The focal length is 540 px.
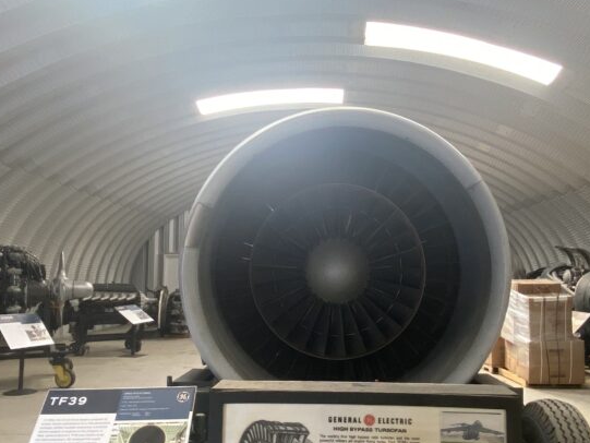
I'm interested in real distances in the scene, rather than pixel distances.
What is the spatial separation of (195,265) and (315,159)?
0.74 meters

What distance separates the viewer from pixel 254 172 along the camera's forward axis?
246 cm

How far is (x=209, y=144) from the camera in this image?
10879 mm

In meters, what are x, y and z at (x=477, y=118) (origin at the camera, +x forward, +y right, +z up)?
(8.41, 2.83, 1.58)

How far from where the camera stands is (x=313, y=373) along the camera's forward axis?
2298 millimetres

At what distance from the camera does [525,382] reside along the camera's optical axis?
695cm

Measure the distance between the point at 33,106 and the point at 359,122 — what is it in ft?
21.0

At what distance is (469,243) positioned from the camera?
2244mm

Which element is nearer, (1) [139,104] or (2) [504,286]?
(2) [504,286]

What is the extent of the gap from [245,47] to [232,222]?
5.34m

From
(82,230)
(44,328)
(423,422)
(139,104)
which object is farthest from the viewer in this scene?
(82,230)

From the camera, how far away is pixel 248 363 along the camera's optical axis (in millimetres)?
2178

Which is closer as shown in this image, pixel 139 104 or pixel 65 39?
pixel 65 39

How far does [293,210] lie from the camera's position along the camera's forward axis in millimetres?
2399

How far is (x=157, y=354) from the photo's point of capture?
9.84m

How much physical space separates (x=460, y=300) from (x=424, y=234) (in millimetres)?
325

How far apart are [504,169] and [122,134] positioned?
6764 millimetres

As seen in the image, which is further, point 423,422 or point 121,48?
point 121,48

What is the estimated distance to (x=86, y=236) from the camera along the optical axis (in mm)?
11876

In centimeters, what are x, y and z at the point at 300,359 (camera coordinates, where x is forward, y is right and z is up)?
(232, 3, -60)

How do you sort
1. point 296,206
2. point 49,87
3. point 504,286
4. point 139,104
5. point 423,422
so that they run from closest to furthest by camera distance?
point 423,422 → point 504,286 → point 296,206 → point 49,87 → point 139,104

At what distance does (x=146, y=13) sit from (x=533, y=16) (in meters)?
4.04

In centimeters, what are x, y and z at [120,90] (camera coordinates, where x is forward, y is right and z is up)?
(779, -239, 179)
